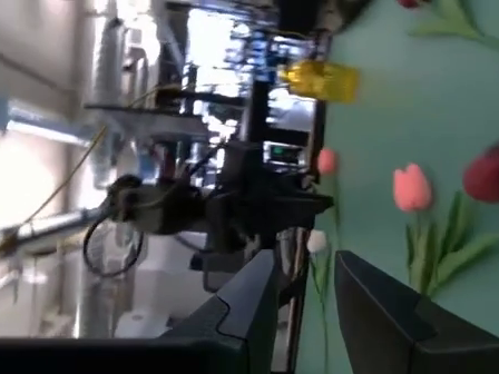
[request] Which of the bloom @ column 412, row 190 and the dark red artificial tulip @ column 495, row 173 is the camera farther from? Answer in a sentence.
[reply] It's the bloom.
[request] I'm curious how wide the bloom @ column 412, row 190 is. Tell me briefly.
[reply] Around 3.3 cm, I'd say.
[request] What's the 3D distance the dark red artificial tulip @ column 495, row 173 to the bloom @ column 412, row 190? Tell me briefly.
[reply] Somewhere around 11.3 cm.
